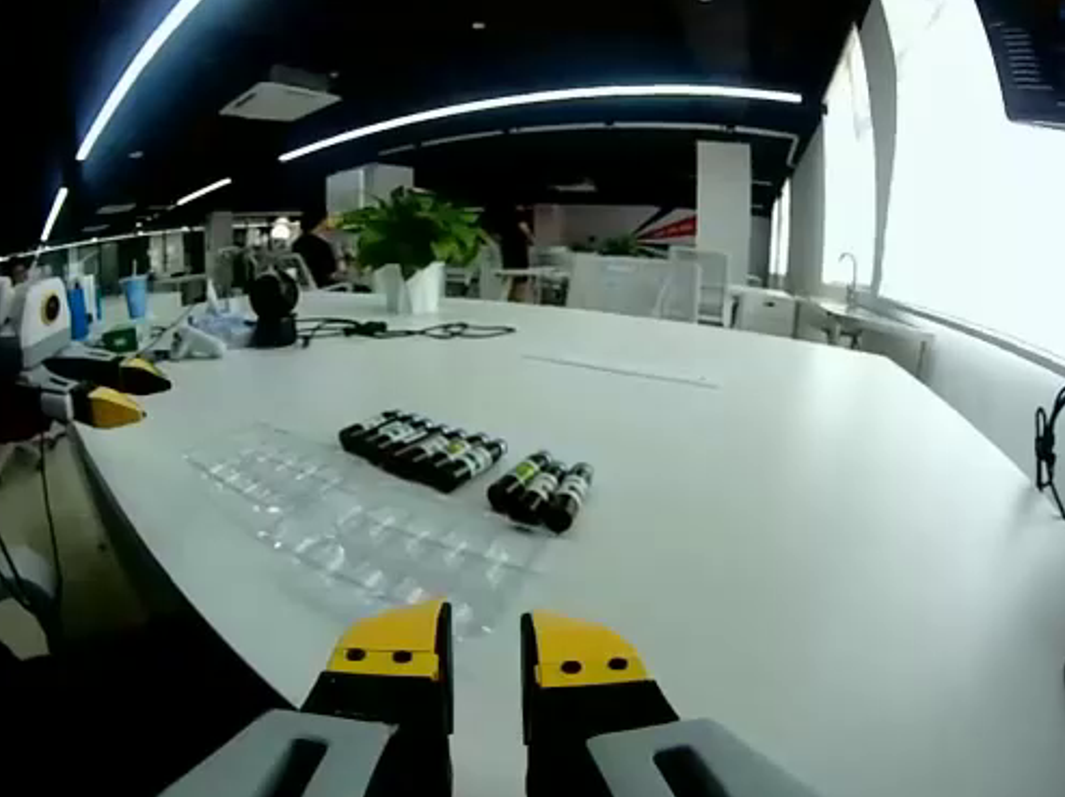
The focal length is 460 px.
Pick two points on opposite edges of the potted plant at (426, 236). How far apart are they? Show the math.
True size ≈ 26.8 cm
Endpoints: (374, 270), (465, 212)
Size in pixels = √((465 - 374)² + (270 - 212)²) = 108 px
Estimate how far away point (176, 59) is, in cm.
236.9
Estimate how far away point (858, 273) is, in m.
2.24
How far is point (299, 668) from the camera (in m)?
0.15
